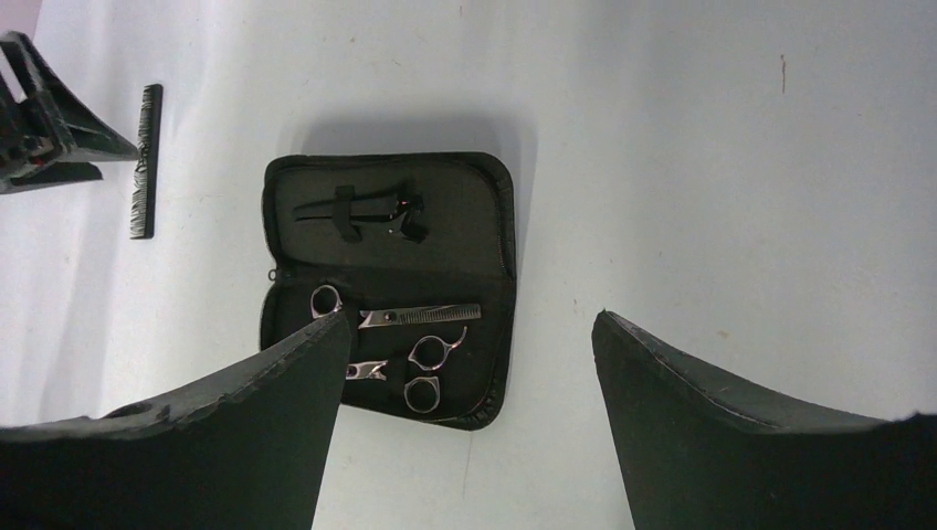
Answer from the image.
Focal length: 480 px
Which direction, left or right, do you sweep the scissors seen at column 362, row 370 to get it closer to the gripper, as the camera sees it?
Right.
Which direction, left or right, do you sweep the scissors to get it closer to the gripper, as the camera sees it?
Right.
